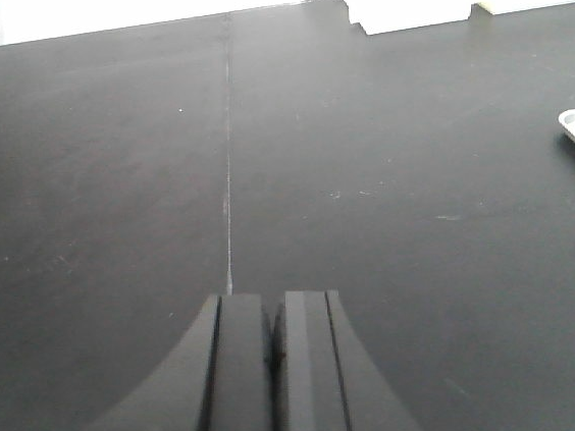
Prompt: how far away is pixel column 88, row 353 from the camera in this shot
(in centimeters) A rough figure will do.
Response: 28 cm

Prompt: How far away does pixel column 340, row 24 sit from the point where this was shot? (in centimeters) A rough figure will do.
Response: 68 cm

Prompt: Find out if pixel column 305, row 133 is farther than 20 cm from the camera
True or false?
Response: True

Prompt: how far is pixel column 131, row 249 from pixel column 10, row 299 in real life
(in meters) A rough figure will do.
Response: 0.08 m

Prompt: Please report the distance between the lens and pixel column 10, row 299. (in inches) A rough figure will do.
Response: 13 in

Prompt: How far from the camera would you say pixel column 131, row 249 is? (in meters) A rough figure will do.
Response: 0.35 m

